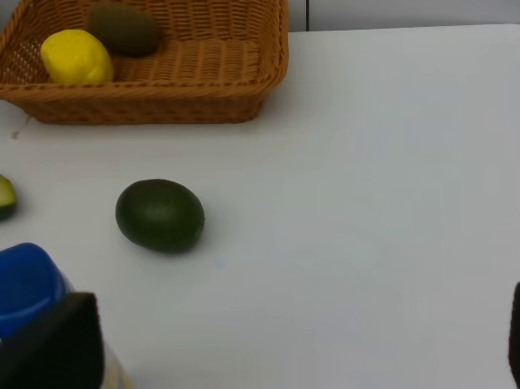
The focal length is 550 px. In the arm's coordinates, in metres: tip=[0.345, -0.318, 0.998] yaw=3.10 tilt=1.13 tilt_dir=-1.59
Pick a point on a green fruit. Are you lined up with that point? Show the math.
Green fruit: pixel (161, 216)
Spot straight below the gripper: below the image
Offset right in the image ≈ -0.102 m
Offset up in the image ≈ 0.204 m
Image right, in the arm's axes = (cos(yaw), sin(yaw)) = (cos(3.10), sin(3.10)) = (-0.999, 0.042)
Image up, in the arm's axes = (-sin(yaw), cos(yaw)) = (-0.042, -0.999)
Move = offset right × image right + offset up × image up = -0.102 × (-0.999, 0.042) + 0.204 × (-0.042, -0.999) = (0.093, -0.208) m
Target = tip + move = (0.345, -0.318) + (0.093, -0.208) = (0.438, -0.526) m
Length of the move = √(0.093² + (-0.208)²) = 0.228 m
Lined up (within 0.02 m)? 0.228 ≥ 0.02, so no
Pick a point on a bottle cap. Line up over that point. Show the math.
Bottle cap: pixel (27, 286)
Spot straight below the gripper: below the image
Offset right in the image ≈ -0.120 m
Offset up in the image ≈ 0.073 m
Image right, in the arm's axes = (cos(yaw), sin(yaw)) = (cos(3.10), sin(3.10)) = (-0.999, 0.042)
Image up, in the arm's axes = (-sin(yaw), cos(yaw)) = (-0.042, -0.999)
Move = offset right × image right + offset up × image up = -0.120 × (-0.999, 0.042) + 0.073 × (-0.042, -0.999) = (0.117, -0.078) m
Target = tip + move = (0.345, -0.318) + (0.117, -0.078) = (0.462, -0.396) m
Length of the move = √(0.117² + (-0.078)²) = 0.141 m
Lined up already (within 0.02 m)? 0.141 ≥ 0.02, so no
